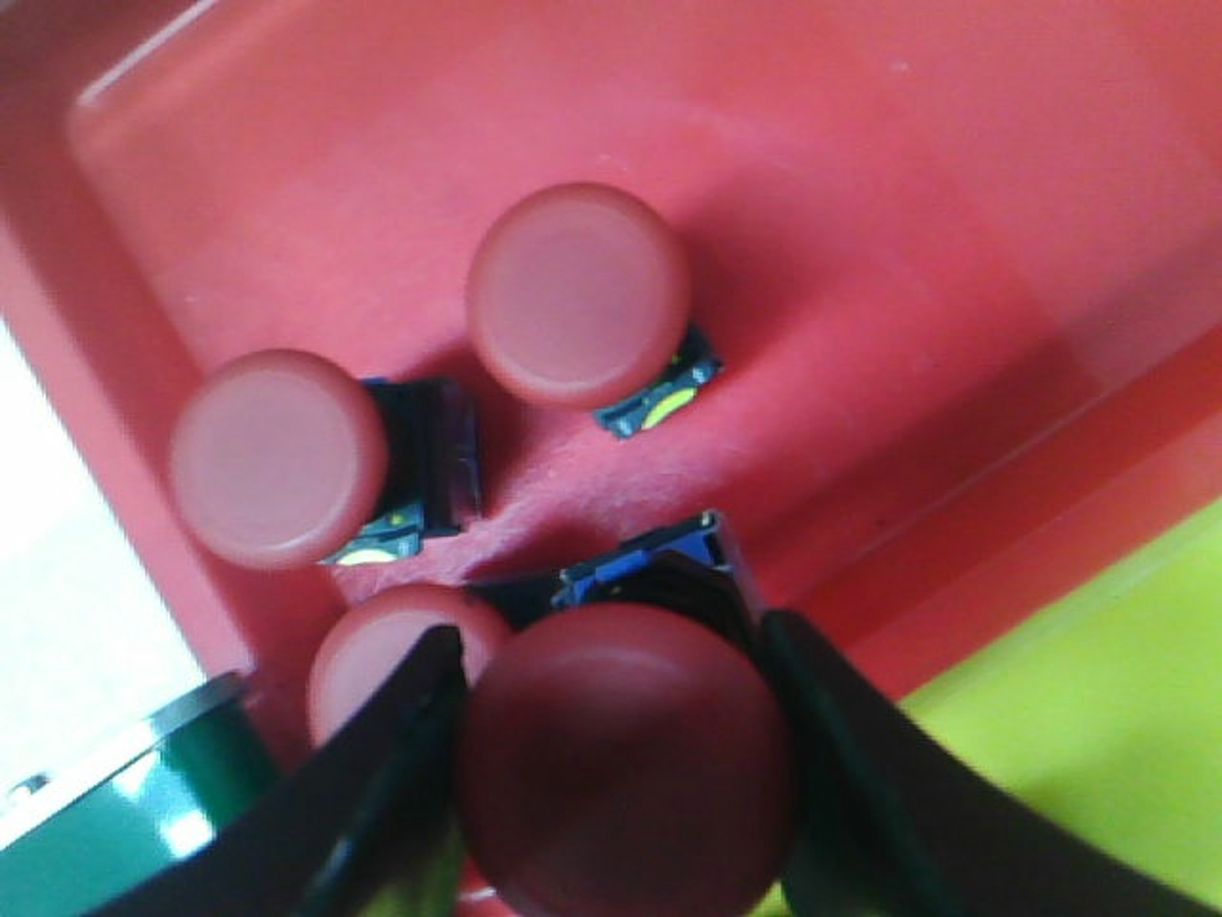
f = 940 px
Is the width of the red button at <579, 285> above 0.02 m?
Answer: Yep.
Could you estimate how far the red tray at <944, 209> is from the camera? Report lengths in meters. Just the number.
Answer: 0.221
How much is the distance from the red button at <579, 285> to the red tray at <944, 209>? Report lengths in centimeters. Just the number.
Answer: 11.0
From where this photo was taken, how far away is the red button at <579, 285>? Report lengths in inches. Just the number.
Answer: 6.1
